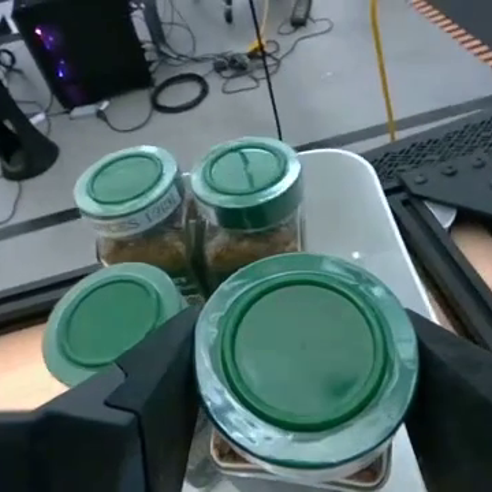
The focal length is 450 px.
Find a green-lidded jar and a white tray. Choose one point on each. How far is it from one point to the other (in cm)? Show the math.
Green-lidded jar: at (305, 358), depth: about 8.5 cm
White tray: at (365, 205), depth: about 23.0 cm
Offset across the image: about 6.3 cm
Depth offset = 23.0 - 8.5 = 14.5 cm
Distance = sqrt(offset across the image^2 + depth offset^2) = sqrt(6.3^2 + 14.5^2) = 15.8 cm
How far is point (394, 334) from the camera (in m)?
0.087
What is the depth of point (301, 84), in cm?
207.0
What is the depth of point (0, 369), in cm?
26.4
